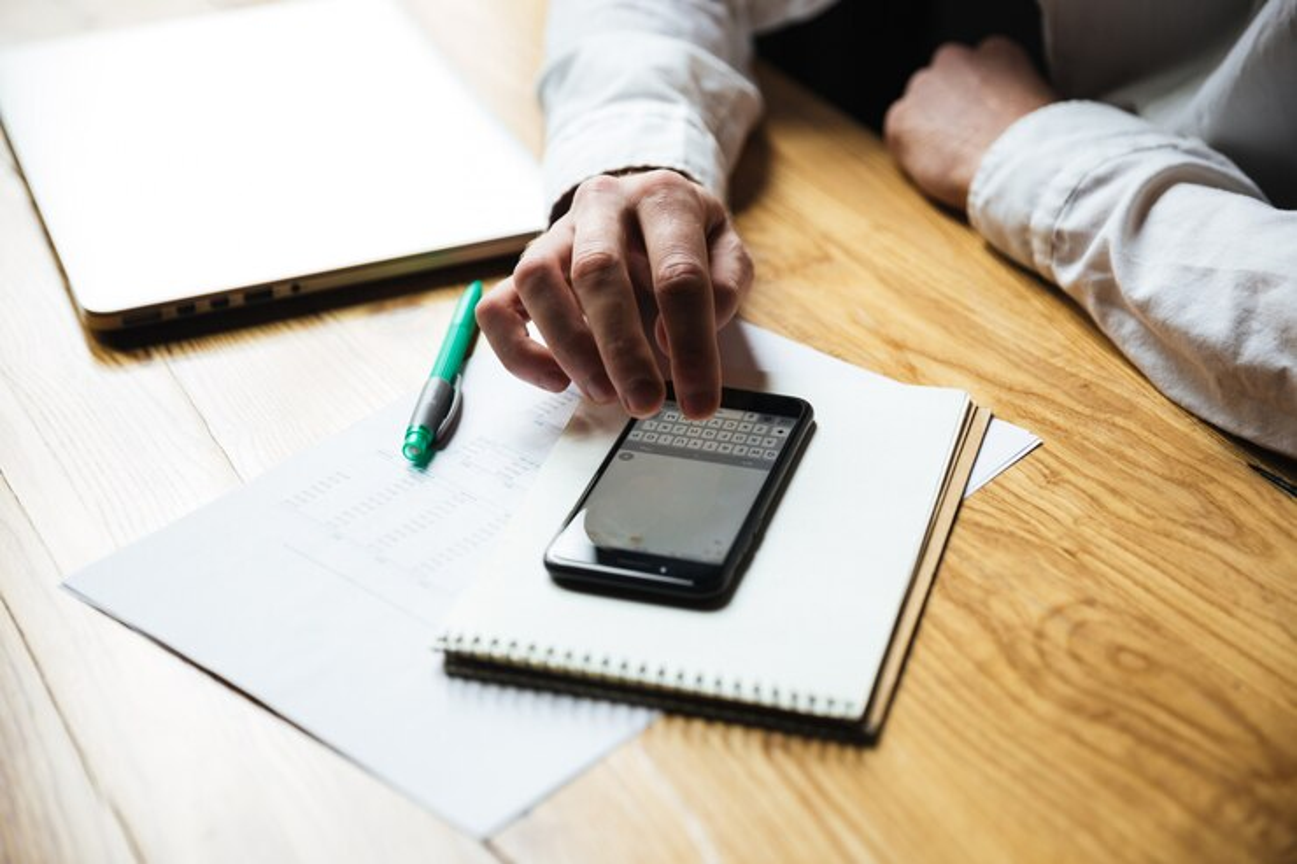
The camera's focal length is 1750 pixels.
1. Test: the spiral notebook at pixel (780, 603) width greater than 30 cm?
No.
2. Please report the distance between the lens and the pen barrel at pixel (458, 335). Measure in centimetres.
82.7 cm.
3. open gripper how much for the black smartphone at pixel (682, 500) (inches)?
3.0 in.
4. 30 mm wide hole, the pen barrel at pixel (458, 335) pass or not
Yes.
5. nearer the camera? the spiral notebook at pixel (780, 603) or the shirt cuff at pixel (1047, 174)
The spiral notebook.
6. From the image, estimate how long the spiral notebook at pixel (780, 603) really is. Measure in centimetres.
21.0 cm.
